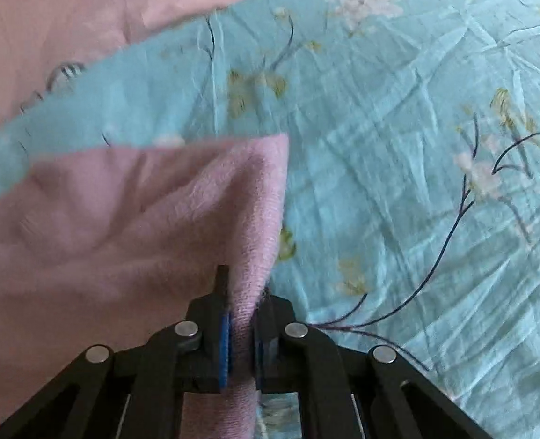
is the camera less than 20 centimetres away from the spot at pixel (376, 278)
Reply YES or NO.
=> YES
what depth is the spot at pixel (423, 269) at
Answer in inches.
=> 4.5 inches, roughly.
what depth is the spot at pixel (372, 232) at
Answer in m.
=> 0.130 metres, roughly.
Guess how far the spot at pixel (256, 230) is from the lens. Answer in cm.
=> I'd say 11.6 centimetres.
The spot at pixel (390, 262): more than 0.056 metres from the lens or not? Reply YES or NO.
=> YES
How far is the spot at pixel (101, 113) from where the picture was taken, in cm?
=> 22.0 centimetres.
